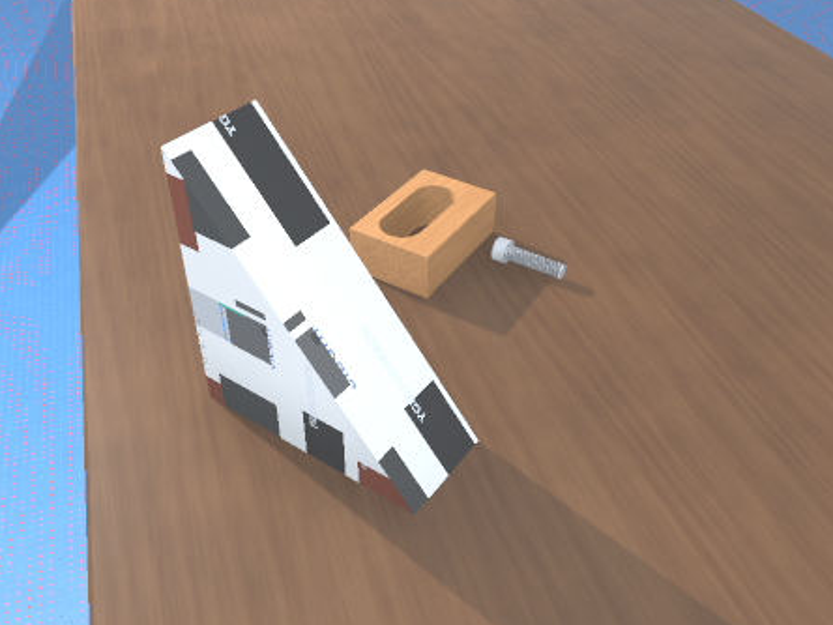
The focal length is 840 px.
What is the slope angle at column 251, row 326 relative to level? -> 90 deg.
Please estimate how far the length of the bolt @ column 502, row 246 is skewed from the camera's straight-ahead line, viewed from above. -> 59 deg.
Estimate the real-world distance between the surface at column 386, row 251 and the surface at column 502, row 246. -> 6.2 centimeters.
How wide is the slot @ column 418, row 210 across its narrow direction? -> 2.3 centimeters.
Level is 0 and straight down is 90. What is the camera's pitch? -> 39 deg.
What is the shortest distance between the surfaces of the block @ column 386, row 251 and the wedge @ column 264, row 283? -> 6.3 centimeters.
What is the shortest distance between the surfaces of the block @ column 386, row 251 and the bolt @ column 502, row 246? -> 1.2 centimeters.
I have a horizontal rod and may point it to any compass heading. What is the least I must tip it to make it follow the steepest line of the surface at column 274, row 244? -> 48 deg.
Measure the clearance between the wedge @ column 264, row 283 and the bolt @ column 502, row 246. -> 10.9 centimeters.
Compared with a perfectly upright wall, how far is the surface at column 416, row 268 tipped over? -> 0 deg.
